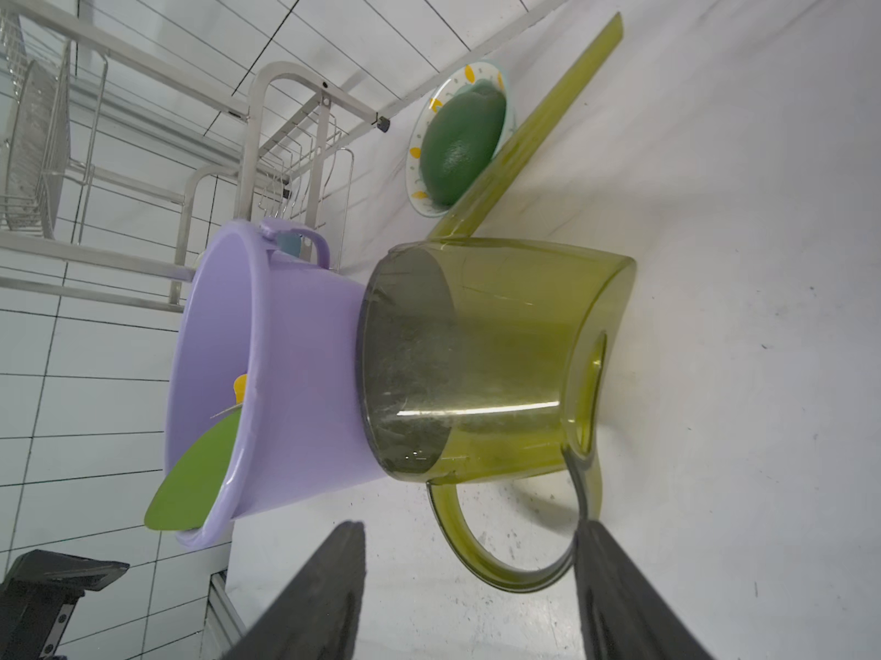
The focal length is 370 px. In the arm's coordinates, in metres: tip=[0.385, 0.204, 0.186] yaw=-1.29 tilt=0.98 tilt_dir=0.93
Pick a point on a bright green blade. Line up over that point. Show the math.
Bright green blade: pixel (196, 480)
Going straight down, the gripper lands at: (662, 483)
Offset right in the image ≈ -0.237 m
Offset up in the image ≈ -0.003 m
Image right, in the arm's axes = (cos(yaw), sin(yaw)) = (cos(-1.29), sin(-1.29)) = (0.277, -0.961)
Image up, in the arm's axes = (-sin(yaw), cos(yaw)) = (0.961, 0.277)
Move = offset right × image right + offset up × image up = -0.237 × (0.277, -0.961) + (-0.003) × (0.961, 0.277) = (-0.069, 0.227) m
New position = tip + move = (0.385, 0.204) + (-0.069, 0.227) = (0.316, 0.431) m
Length of the move = √((-0.069)² + 0.227²) = 0.237 m
Already lined up (within 0.02 m)? 0.237 ≥ 0.02, so no
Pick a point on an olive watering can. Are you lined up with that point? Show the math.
Olive watering can: pixel (498, 354)
Going straight down, the gripper lands at: (662, 483)
Offset right in the image ≈ -0.051 m
Offset up in the image ≈ 0.065 m
Image right, in the arm's axes = (cos(yaw), sin(yaw)) = (cos(-1.29), sin(-1.29)) = (0.277, -0.961)
Image up, in the arm's axes = (-sin(yaw), cos(yaw)) = (0.961, 0.277)
Move = offset right × image right + offset up × image up = -0.051 × (0.277, -0.961) + 0.065 × (0.961, 0.277) = (0.048, 0.067) m
New position = tip + move = (0.385, 0.204) + (0.048, 0.067) = (0.433, 0.271) m
Length of the move = √(0.048² + 0.067²) = 0.082 m
Lined up (within 0.02 m)? 0.082 ≥ 0.02, so no
